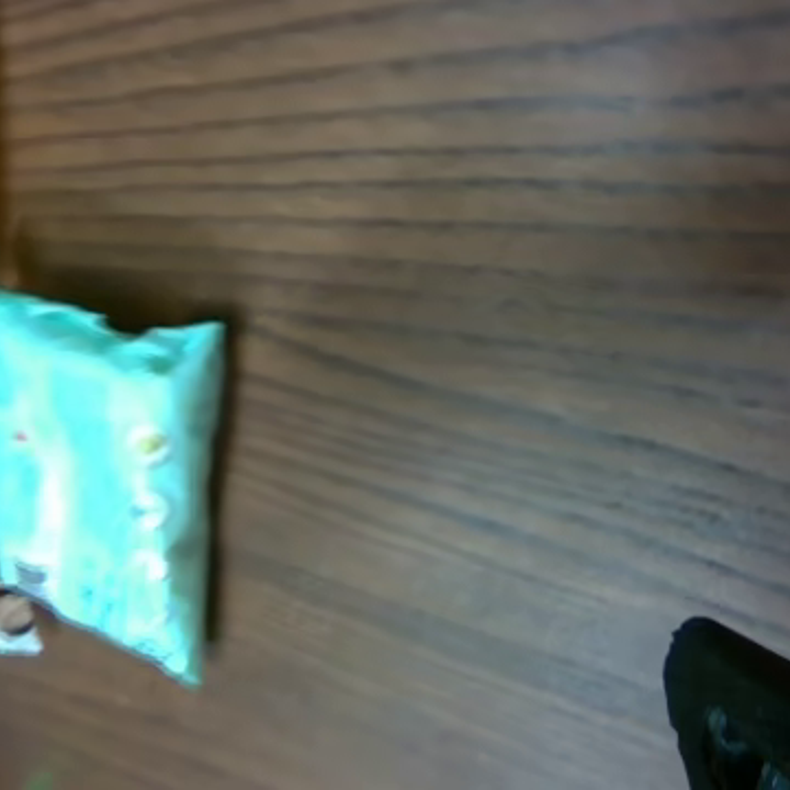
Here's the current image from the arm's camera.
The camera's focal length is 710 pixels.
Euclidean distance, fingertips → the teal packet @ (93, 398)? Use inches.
I'd put it at 3.7 in.
